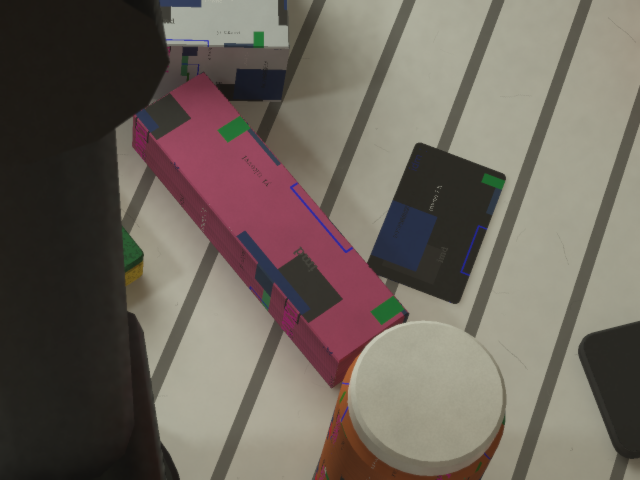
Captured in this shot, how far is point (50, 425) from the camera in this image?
2.457ft

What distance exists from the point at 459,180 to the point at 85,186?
511mm

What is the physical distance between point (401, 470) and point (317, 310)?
0.506 ft

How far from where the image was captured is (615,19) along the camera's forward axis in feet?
3.767

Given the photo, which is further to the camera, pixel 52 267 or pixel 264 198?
pixel 264 198

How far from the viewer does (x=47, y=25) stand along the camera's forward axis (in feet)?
1.546

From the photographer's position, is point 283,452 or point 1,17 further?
point 283,452

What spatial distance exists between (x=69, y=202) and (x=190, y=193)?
1.453 ft

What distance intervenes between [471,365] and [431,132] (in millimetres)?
247

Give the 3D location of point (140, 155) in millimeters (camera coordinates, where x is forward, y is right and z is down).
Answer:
(1075, -98, -46)

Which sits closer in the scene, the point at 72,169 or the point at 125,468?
the point at 72,169

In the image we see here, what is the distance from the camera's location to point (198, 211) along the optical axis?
104.6cm

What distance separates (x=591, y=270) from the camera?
3.524 feet

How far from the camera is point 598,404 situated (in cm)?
103.5

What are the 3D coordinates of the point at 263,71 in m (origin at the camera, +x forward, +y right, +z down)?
(1.070, -0.031, -0.091)

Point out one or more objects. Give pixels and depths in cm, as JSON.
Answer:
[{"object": "card", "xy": [436, 223], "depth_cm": 107.6}]

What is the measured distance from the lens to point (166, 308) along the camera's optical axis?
1.039 metres

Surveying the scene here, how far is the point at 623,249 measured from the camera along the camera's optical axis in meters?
1.082
